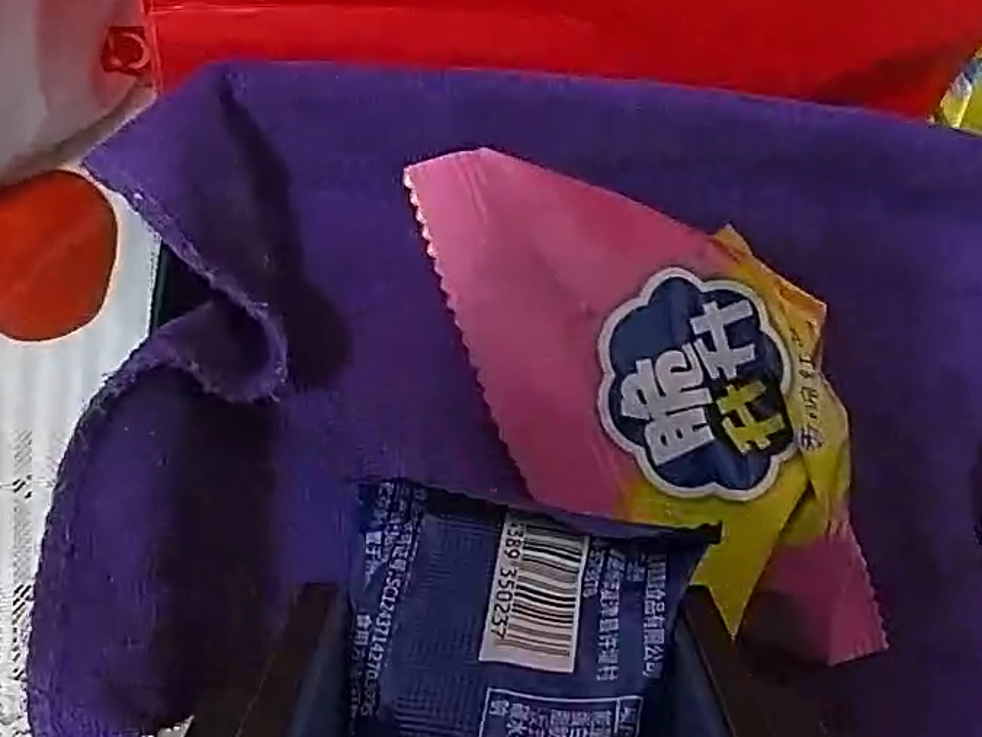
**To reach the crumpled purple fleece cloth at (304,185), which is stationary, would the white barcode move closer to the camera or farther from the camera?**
Farther.

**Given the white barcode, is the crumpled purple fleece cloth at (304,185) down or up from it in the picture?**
Up.

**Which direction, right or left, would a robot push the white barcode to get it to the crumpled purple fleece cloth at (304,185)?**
Left.

